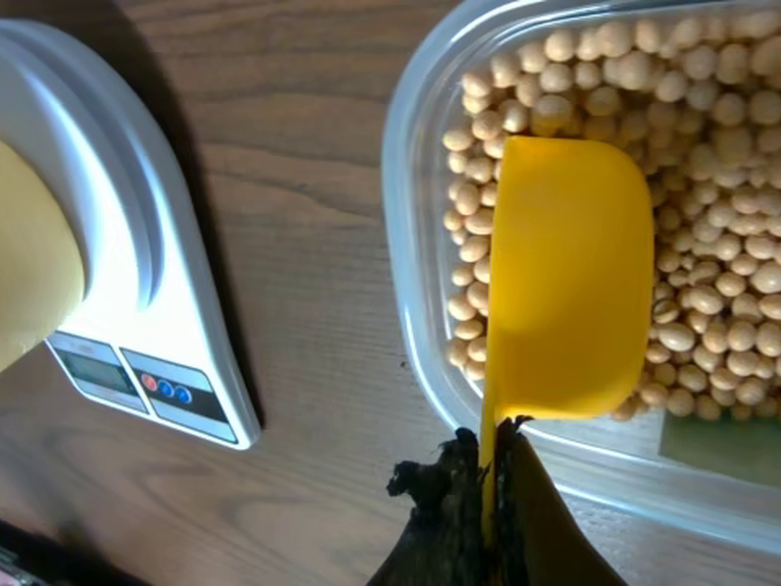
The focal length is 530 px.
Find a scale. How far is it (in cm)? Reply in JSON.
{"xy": [140, 349], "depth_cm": 28.3}
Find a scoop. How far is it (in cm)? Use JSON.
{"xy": [570, 261], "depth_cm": 10.3}
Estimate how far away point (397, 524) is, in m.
0.293
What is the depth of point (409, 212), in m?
0.121
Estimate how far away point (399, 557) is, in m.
0.062
